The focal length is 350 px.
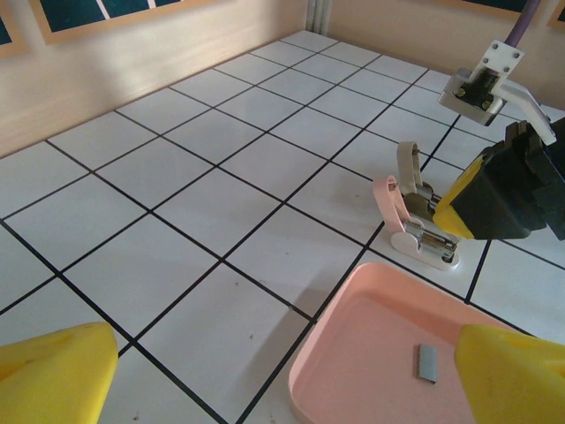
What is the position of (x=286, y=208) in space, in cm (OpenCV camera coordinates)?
(0.6, -0.5, 37.8)

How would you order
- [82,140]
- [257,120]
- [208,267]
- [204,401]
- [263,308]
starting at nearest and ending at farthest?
[204,401]
[263,308]
[208,267]
[82,140]
[257,120]

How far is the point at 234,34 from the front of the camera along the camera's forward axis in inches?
25.03

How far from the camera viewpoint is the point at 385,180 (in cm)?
31.5

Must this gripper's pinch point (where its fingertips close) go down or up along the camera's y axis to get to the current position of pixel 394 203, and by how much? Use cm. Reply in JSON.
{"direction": "up", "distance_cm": 4.4}

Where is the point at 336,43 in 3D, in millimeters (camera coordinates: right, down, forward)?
(120, -364, 744)

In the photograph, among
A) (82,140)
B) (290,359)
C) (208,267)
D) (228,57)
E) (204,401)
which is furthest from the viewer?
(228,57)

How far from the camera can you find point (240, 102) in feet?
1.76

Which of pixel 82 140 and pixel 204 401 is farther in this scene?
pixel 82 140

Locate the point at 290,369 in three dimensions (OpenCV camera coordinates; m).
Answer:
(0.007, 0.115, 0.258)

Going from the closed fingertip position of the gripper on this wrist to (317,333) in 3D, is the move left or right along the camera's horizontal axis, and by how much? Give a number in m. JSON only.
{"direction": "right", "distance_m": 0.024}

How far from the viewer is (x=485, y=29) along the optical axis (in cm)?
64.6

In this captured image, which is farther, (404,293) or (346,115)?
(346,115)

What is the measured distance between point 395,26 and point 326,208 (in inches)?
21.89

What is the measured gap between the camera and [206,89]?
557mm

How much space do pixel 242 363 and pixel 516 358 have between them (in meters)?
0.22

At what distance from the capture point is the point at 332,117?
52.3 centimetres

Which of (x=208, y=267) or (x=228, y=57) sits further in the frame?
(x=228, y=57)

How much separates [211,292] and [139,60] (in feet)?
1.25

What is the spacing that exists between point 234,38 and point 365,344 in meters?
0.58

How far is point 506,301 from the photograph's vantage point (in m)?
0.31

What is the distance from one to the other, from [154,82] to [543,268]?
56.0 centimetres

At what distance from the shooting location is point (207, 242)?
33.9 centimetres

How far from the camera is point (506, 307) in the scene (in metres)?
0.31

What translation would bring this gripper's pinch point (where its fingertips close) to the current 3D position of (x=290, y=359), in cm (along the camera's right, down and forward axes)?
(0.6, 7.6, 17.0)

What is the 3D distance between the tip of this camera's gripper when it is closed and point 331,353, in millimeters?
191

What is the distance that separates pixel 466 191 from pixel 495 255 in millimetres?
131
